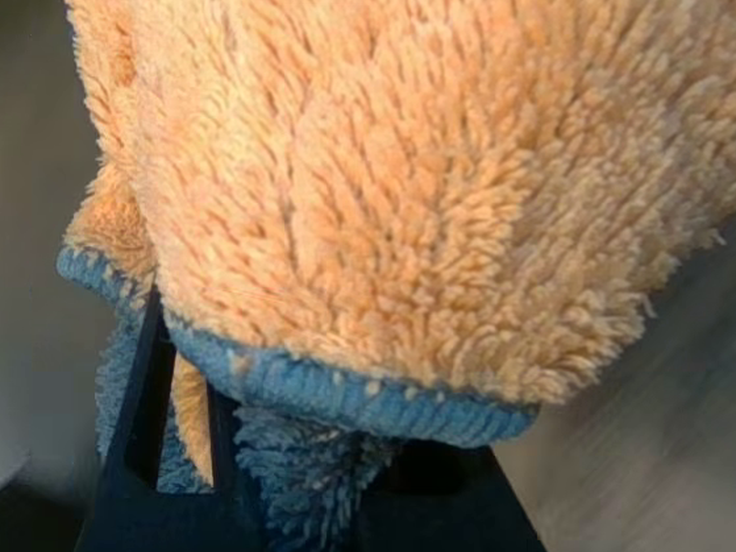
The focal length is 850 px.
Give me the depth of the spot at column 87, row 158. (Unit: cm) 27.6 cm
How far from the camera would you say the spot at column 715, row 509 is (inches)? 8.7 in
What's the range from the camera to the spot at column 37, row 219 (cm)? 31.6 cm
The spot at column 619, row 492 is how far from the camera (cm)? 23.5 cm
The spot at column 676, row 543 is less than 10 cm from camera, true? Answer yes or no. no
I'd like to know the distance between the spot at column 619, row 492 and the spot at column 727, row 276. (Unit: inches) 3.0 in
